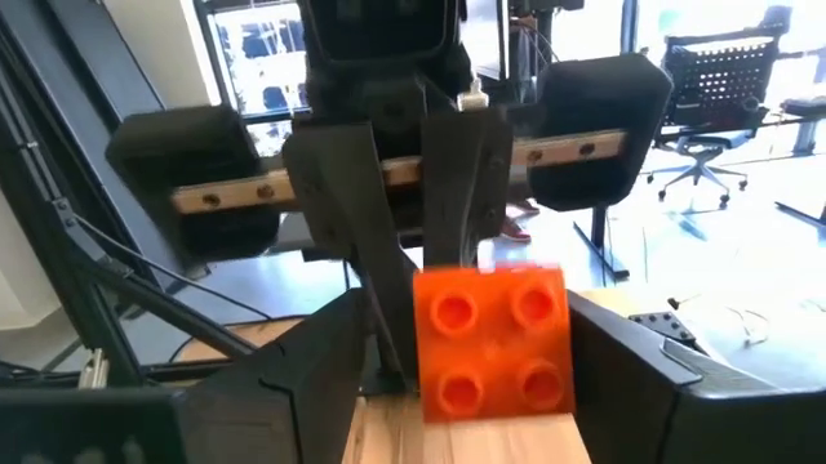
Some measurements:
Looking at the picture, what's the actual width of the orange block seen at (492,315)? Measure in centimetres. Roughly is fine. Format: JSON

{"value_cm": 3}

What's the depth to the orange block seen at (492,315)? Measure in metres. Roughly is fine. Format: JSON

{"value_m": 0.09}

